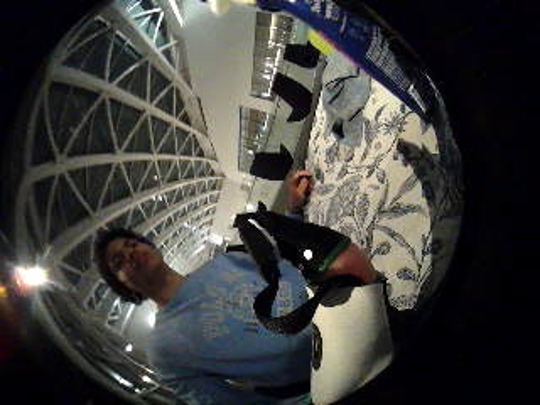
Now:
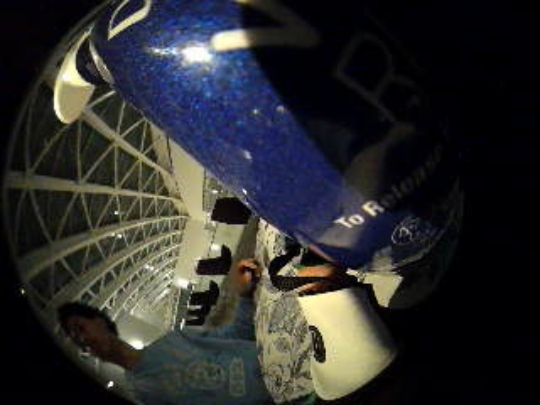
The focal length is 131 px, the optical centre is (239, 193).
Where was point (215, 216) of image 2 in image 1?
[253, 171]
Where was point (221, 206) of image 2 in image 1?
[260, 161]
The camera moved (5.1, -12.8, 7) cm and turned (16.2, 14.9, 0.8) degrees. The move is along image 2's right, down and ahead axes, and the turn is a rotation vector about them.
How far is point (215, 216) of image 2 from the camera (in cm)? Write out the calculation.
In image 1: (253, 171)
Lens distortion: small
With the camera's turn undone = (253, 171) rotated by (-16.2, -14.9, -0.8) degrees = (218, 209)
Parallax in y = 209 - 216 = -7 px, too small to triangulate
Depth ~ 210.8 cm
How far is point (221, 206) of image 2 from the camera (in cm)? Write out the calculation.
In image 1: (260, 161)
Lens distortion: small
With the camera's turn undone = (260, 161) rotated by (-16.2, -14.9, -0.8) degrees = (225, 199)
Parallax in y = 199 - 206 = -7 px, too small to triangulate
Depth ~ 215.0 cm
